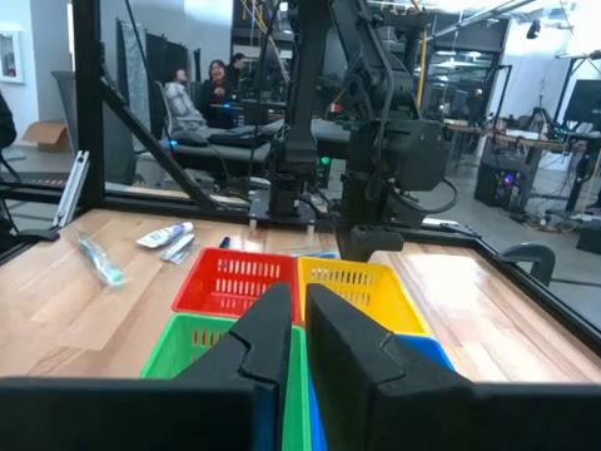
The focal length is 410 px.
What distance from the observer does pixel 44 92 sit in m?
3.890

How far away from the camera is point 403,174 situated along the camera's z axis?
0.446 meters

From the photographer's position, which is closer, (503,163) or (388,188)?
(388,188)

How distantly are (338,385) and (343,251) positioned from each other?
1.503ft

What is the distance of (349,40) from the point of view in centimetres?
53.7

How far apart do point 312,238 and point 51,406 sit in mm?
701

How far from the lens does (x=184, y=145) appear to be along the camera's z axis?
1155 millimetres

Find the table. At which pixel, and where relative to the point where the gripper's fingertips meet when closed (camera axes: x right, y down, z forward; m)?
[44, 301], offset (-0.287, 0.065, 0.319)

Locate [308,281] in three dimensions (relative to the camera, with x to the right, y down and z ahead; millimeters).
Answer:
(9, 67, 496)

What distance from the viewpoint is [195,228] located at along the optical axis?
0.705 metres

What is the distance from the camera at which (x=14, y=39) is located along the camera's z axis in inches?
144.42

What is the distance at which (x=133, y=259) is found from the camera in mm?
554

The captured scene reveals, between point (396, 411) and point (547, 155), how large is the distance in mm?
5114

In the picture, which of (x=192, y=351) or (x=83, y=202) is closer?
(x=192, y=351)

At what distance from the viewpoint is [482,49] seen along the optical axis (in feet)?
15.028

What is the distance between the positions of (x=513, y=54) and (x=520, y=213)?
1.709 m

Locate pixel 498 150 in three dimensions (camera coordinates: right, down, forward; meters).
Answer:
(2.097, -0.791, 4.490)

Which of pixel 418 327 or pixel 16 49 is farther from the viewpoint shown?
pixel 16 49
